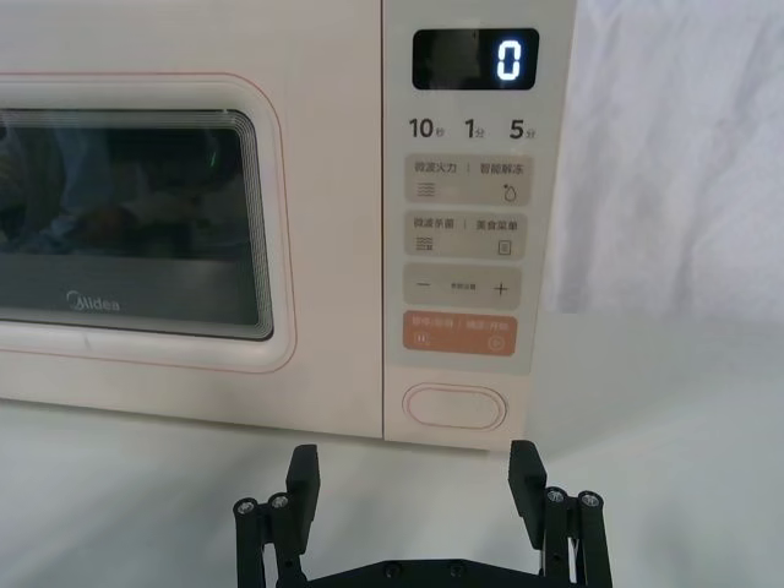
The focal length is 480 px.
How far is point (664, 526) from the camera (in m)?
0.248
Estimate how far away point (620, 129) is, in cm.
48.9
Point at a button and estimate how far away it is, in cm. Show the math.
Location: (431, 284)
Edge pixels: (404, 283), (519, 289)
Size in the image = √((519 - 404)² + (289 - 283)²) = 115 px
True size ≈ 5.7 cm
Distance from the camera = focal length · true size / size in the image = 480 · 5.7 / 115 = 23.8 cm
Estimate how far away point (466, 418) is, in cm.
27.3
